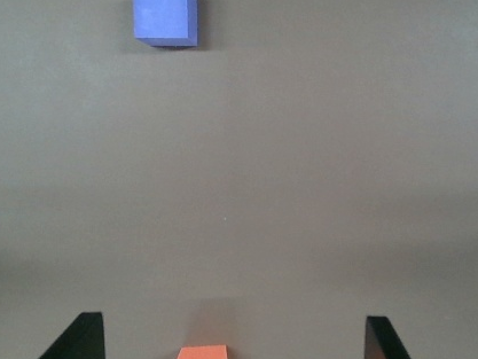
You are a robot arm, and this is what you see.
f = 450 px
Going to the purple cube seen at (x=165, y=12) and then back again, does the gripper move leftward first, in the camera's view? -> Yes
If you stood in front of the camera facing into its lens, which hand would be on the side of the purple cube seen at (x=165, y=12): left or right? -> Right
